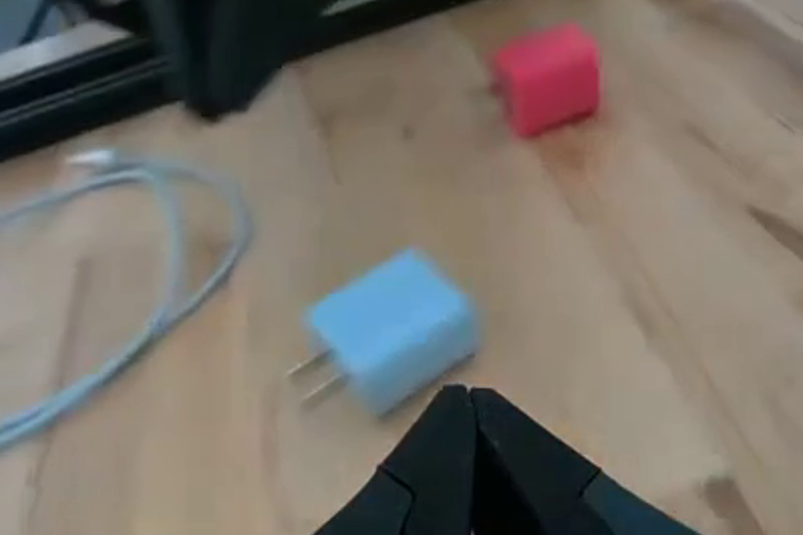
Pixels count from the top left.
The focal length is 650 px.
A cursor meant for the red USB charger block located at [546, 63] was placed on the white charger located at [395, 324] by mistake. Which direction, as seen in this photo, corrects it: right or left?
right

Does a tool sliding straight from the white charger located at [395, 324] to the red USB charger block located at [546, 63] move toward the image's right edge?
yes

